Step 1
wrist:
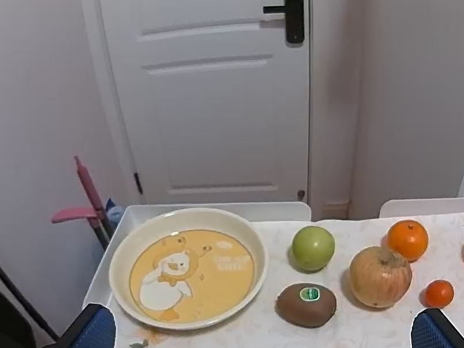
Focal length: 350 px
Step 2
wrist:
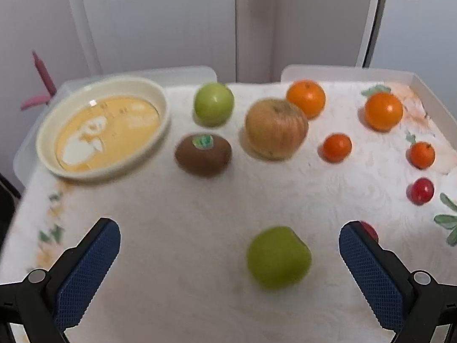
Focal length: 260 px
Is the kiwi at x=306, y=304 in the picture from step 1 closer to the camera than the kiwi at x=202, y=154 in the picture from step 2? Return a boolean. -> false
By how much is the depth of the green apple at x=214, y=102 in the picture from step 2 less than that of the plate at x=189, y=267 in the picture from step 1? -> 4.7 inches
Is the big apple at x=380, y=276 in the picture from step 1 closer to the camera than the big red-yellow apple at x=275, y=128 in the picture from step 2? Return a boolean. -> false
